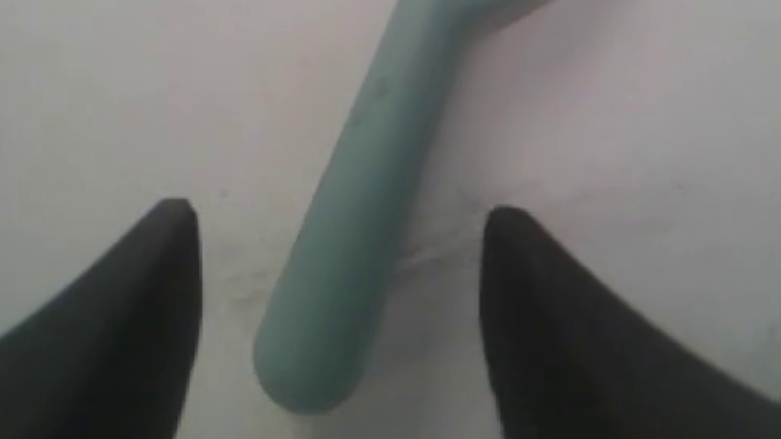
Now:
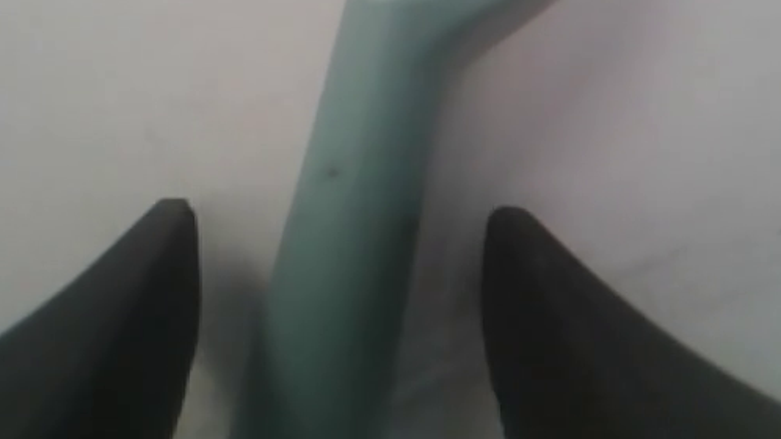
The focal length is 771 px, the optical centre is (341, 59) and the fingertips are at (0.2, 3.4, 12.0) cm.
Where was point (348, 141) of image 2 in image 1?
[396, 73]
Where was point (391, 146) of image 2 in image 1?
[424, 80]
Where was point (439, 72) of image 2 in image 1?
[462, 38]
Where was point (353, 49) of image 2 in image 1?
[407, 13]
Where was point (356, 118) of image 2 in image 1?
[404, 59]
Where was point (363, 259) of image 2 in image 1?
[395, 153]
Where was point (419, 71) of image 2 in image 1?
[450, 33]
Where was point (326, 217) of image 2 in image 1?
[374, 122]
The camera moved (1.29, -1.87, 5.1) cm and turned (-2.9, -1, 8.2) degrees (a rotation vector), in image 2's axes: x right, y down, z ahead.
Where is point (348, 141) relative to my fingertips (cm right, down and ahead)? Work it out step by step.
Same point in image 1: (396, 73)
Lens distortion: small
With the camera's turn undone = (396, 73) rotated by (2.9, 1, -8.2) degrees = (408, 25)
Disparity in y = 25 - 141 = -116 px
Pixels from centre = 25 - 59 = -34 px
Depth = (focal length · move down - pixels from centre · move ahead) / disparity = (771 · (-1.87) - (-34) · 5.1) / (-116) = (-1441.77 - (-173.4)) / (-116) = -1268.37 / (-116) = 10.9 cm
Right of the camera = (x - centre x) · depth / focal length = (348 - 341) · 10.9 / 771 = 0.1 cm
Down from the camera = (y - centre y) · depth / focal length = (141 - 59) · 10.9 / 771 = 1.2 cm
Offset = (right, down, depth) - fingertips = (0.1, 1.2, 10.9) - (0.2, 3.4, 12.0) = (-0.1, -2.2, -1.1) cm
Between the fingers? no
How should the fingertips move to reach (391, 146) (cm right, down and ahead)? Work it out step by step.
Same point in image 1: (424, 80)
Lens distortion: small
With the camera's turn undone = (424, 80) rotated by (2.9, 1, -8.2) degrees = (437, 28)
Disparity in y = 28 - 146 = -118 px
Pixels from centre = 28 - 59 = -31 px
Depth = (focal length · move down - pixels from centre · move ahead) / disparity = (771 · (-1.87) - (-31) · 5.1) / (-118) = (-1441.77 - (-158.1)) / (-118) = -1283.67 / (-118) = 10.9 cm
Right of the camera = (x - centre x) · depth / focal length = (391 - 341) · 10.9 / 771 = 0.7 cm
Down from the camera = (y - centre y) · depth / focal length = (146 - 59) · 10.9 / 771 = 1.2 cm
Offset = (right, down, depth) - fingertips = (0.7, 1.2, 10.9) - (0.2, 3.4, 12.0) = (0.5, -2.2, -1.1) cm
Between the fingers? no
